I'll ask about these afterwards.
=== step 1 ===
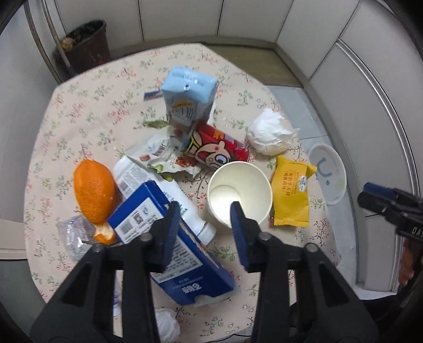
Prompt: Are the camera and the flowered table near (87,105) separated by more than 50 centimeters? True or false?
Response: False

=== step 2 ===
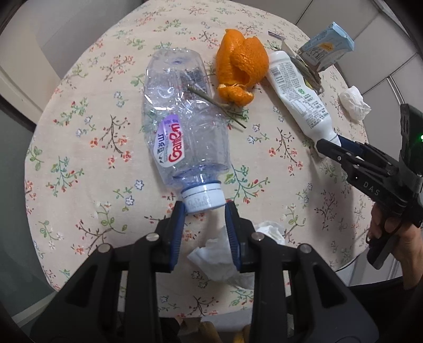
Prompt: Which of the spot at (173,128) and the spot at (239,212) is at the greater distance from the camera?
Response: The spot at (239,212)

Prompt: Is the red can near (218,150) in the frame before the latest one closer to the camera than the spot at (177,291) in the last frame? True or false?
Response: False

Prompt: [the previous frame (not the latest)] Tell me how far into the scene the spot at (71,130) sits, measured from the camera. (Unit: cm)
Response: Roughly 24.2 centimeters

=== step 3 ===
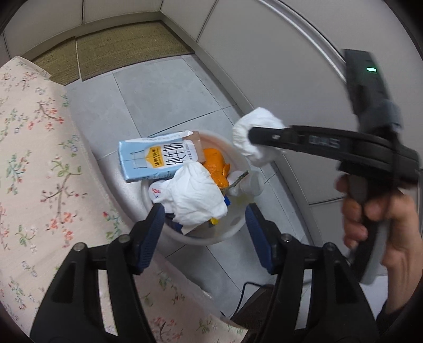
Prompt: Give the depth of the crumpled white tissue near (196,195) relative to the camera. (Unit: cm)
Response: Roughly 17.0 centimeters

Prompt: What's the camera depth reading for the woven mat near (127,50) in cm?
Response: Roughly 47.7 centimeters

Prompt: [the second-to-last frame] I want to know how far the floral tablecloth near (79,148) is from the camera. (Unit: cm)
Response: Roughly 14.0 centimeters

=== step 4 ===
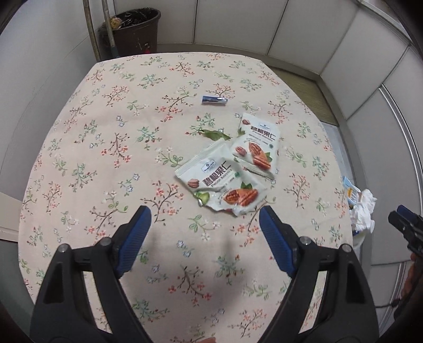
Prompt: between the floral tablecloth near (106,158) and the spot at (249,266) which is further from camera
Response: The floral tablecloth near (106,158)

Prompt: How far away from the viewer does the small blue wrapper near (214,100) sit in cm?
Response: Roughly 25.8 centimeters

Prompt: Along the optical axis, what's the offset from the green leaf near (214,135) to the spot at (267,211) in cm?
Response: Roughly -12.9 centimeters

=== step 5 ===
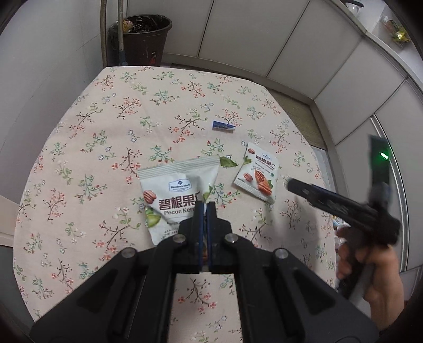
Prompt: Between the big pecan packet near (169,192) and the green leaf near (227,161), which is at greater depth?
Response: The green leaf

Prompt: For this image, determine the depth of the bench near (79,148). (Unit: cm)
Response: Roughly 21.3 centimeters

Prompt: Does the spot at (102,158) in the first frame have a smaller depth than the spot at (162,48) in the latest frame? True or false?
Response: True

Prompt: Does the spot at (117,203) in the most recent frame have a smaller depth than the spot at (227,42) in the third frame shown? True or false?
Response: True

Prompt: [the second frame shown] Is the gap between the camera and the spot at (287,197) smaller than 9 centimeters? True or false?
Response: False

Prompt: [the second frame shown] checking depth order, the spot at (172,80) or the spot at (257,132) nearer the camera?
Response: The spot at (172,80)

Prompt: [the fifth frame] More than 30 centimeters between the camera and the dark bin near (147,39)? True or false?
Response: True

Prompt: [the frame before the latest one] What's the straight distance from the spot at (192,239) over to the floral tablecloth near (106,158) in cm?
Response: Roughly 16.5 centimeters

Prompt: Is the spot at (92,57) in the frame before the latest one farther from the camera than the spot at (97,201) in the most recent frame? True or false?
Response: True

